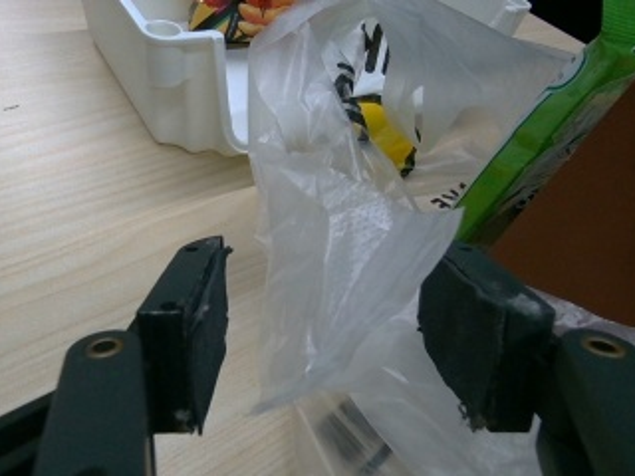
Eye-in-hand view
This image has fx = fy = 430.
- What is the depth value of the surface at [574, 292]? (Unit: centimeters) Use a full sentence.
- The z-distance from the camera to the surface at [574, 292] is 13.4 cm.
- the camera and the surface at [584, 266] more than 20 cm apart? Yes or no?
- no
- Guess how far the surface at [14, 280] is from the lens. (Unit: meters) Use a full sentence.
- The distance between the lens and the surface at [14, 280] is 0.181 m.
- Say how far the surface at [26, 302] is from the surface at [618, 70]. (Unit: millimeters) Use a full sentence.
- Going straight from the surface at [26, 302] to the surface at [618, 70] covers 240 mm.
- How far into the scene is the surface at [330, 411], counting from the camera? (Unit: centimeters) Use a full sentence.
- The estimated depth of the surface at [330, 411] from the camera is 17.7 cm.
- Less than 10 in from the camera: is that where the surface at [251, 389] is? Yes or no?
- yes
